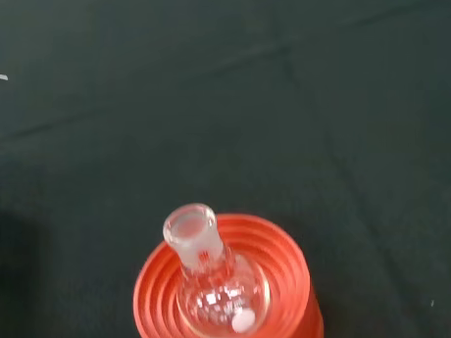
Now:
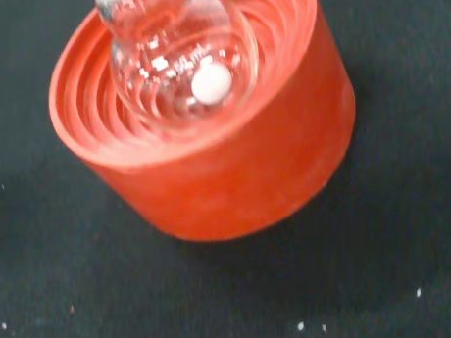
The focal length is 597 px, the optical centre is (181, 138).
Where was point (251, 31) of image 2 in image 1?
[265, 281]
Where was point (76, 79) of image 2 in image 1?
[149, 290]
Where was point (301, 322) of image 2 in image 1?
out of view
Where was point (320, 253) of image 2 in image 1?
out of view
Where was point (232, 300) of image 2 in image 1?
out of view
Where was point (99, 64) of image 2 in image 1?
[163, 279]
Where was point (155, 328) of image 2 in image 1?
out of view
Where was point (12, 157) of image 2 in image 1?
[75, 321]
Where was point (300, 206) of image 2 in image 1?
out of view
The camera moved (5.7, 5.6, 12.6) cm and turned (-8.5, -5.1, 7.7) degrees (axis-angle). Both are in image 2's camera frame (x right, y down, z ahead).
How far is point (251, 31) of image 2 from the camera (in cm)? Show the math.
Same point in image 1: (265, 281)
Lens distortion: small
Corrected for the turn = (265, 281) rotated by (8.5, 5.1, -7.7) degrees = (330, 176)
Disparity in y = 176 - 31 = 145 px
Pixels from centre = 176 - 138 = 38 px
Depth = (focal length * move down - pixels from centre * move ahead) / disparity = (597 * 5.6 - 38 * 12.6) / 145 = (3343.2 - 478.8) / 145 = 2864.4 / 145 = 19.8 cm
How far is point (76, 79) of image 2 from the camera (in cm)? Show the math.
Same point in image 1: (149, 290)
Lens distortion: small
Corrected for the turn = (149, 290) rotated by (8.5, 5.1, -7.7) degrees = (217, 198)
Disparity in x = 217 - 76 = 141 px
Pixels from centre = 217 - 181 = 36 px
Depth = (focal length * move right - pixels from centre * move ahead) / disparity = (597 * 5.7 - 36 * 12.6) / 141 = (3402.9 - 453.6) / 141 = 2949.3 / 141 = 20.9 cm
